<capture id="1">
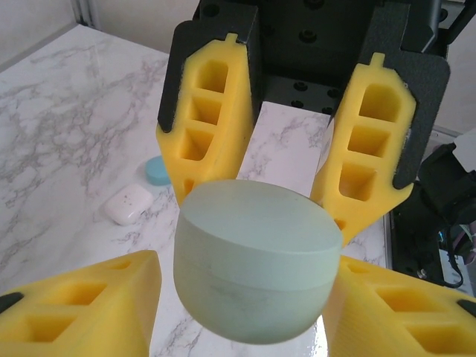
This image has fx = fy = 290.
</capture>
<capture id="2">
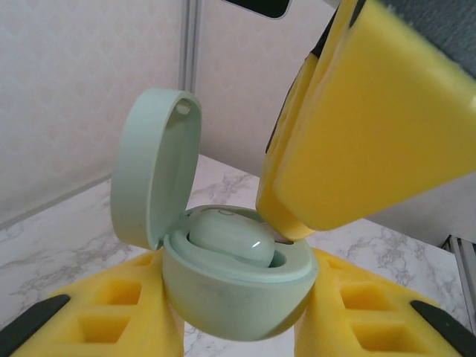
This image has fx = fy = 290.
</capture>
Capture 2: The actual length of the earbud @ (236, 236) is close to 2.3 centimeters.
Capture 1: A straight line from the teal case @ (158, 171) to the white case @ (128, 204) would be 6.5 centimeters long.
